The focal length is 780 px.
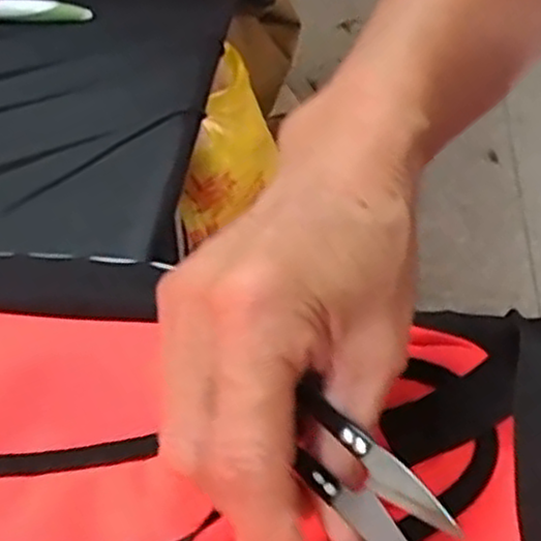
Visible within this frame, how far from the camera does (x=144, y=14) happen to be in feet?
1.843

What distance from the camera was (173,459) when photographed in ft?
0.701

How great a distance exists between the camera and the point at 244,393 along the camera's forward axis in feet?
0.649

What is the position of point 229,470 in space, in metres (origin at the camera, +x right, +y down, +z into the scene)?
(-0.011, 0.052, 0.198)

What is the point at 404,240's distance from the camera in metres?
0.236

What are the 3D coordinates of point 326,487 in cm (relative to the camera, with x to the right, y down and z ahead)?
(1.6, 6.2, 21.7)

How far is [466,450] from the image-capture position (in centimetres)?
30.6

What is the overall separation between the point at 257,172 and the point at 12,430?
1.973 feet

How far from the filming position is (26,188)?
41.5cm

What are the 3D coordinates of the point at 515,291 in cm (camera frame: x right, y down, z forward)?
(46.5, 4.1, 147.3)

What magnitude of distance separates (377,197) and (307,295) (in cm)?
4.8

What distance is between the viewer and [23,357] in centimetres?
31.3

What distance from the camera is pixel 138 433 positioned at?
0.979 ft

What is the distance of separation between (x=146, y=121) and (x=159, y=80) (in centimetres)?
4.8

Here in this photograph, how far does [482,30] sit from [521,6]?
0.024 metres

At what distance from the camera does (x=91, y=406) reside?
30.6 centimetres

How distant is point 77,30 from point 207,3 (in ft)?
0.346
